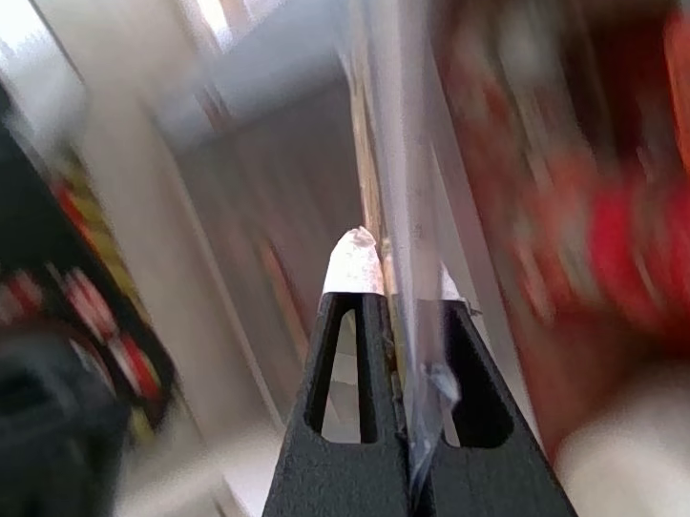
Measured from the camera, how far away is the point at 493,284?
1.409 ft

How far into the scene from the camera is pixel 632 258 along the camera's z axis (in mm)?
340

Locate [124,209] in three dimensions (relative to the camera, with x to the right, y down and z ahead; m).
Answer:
(-0.434, -0.096, 1.214)

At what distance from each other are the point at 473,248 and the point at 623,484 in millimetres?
178

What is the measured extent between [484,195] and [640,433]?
19.3 cm

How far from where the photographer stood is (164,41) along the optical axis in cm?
119.8

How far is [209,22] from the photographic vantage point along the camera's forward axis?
1063 mm

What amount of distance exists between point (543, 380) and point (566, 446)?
53 mm

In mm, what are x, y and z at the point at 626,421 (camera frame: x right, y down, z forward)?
(199, 116, 438)

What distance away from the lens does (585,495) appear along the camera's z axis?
410 millimetres

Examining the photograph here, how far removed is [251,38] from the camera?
1.618 feet

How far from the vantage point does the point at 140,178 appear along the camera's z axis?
47.69 inches

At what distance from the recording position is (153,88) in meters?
1.209

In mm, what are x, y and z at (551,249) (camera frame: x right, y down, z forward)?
(129, -5, 390)

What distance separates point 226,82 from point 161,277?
2.365ft

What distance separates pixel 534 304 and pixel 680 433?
4.89 inches

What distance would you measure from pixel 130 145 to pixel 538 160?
0.996m

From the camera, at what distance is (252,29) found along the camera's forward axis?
1.594ft
